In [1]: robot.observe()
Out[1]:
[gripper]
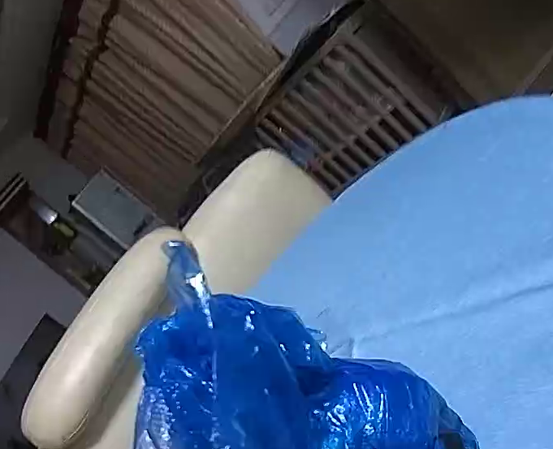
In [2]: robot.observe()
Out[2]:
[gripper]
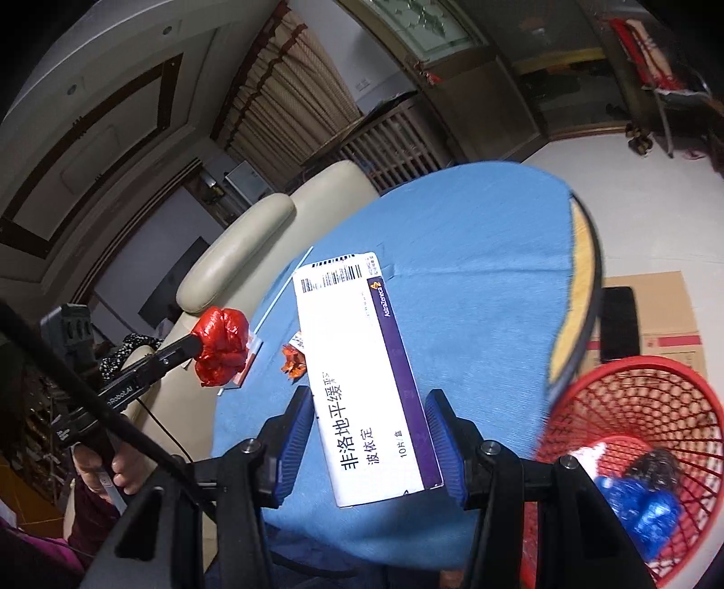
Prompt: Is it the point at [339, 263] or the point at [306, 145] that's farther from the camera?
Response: the point at [306, 145]

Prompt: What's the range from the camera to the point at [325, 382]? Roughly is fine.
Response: 11 centimetres

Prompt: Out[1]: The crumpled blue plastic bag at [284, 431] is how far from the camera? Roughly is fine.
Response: 9 centimetres

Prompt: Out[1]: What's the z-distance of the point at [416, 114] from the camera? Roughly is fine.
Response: 220 centimetres

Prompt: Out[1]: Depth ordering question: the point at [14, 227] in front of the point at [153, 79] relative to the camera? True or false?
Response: false

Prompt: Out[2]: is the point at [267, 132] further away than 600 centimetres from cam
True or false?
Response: false

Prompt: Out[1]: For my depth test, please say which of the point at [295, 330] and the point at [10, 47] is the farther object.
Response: the point at [10, 47]

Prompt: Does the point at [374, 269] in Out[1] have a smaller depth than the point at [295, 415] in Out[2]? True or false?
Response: false

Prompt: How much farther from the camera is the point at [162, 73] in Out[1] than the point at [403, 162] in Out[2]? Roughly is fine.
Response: 154 centimetres

